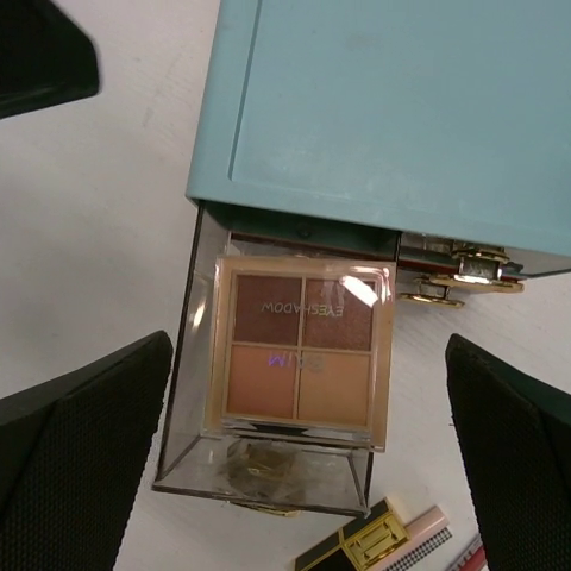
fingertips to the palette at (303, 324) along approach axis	1.9 centimetres
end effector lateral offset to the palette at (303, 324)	left by 0.2 centimetres
